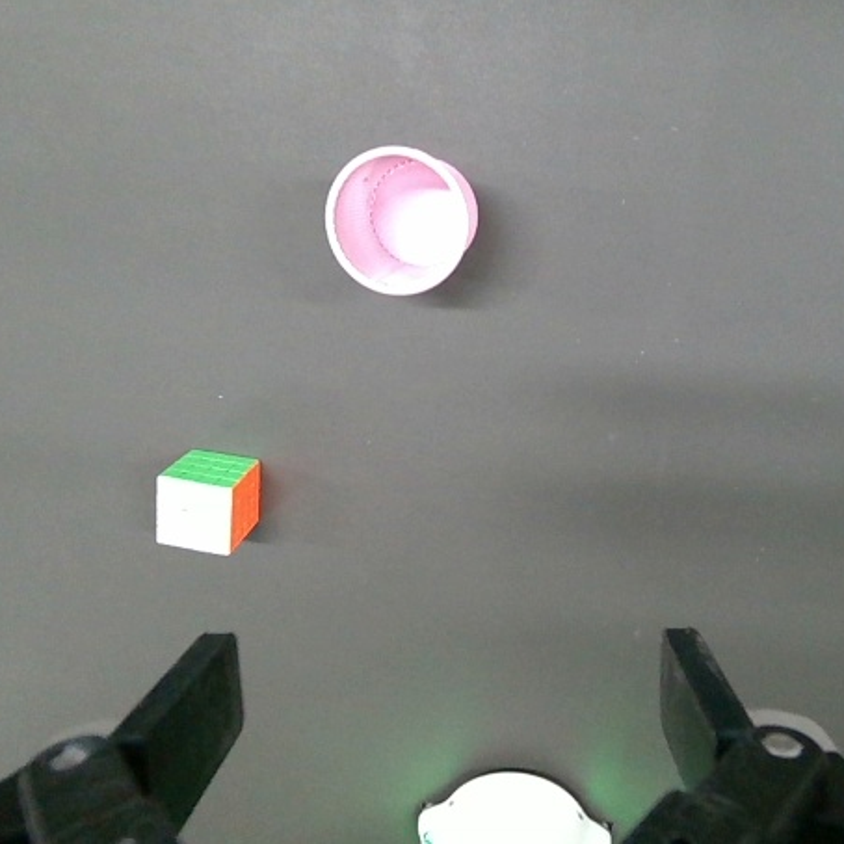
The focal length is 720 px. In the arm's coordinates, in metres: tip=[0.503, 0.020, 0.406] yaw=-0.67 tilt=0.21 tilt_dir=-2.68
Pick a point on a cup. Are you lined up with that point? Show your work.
Cup: pixel (400, 216)
Where the gripper would land: (532, 340)
Error right in the image ≈ -0.096 m
Error up in the image ≈ 0.095 m
Image right, in the arm's axes = (cos(yaw), sin(yaw)) = (cos(-0.67), sin(-0.67)) = (0.784, -0.621)
Image up, in the arm's axes = (-sin(yaw), cos(yaw)) = (0.621, 0.784)
Move = error right × image right + error up × image up = -0.096 × (0.784, -0.621) + 0.095 × (0.621, 0.784) = (-0.016, 0.134) m
Goal = tip + move = (0.503, 0.020) + (-0.016, 0.134) = (0.487, 0.154) m
Distance to move = √((-0.016)² + 0.134²) = 0.135 m
Lined up (within 0.02 m)? 0.135 ≥ 0.02, so no
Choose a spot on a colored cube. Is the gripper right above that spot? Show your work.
Colored cube: pixel (209, 495)
Where the gripper would land: (532, 340)
Error right in the image ≈ -0.248 m
Error up in the image ≈ -0.110 m
Image right, in the arm's axes = (cos(yaw), sin(yaw)) = (cos(-0.67), sin(-0.67)) = (0.784, -0.621)
Image up, in the arm's axes = (-sin(yaw), cos(yaw)) = (0.621, 0.784)
Move = error right × image right + error up × image up = -0.248 × (0.784, -0.621) + (-0.110) × (0.621, 0.784) = (-0.263, 0.068) m
Goal = tip + move = (0.503, 0.020) + (-0.263, 0.068) = (0.240, 0.088) m
Distance to move = √((-0.263)² + 0.068²) = 0.272 m
Lined up (within 0.02 m)? 0.272 ≥ 0.02, so no
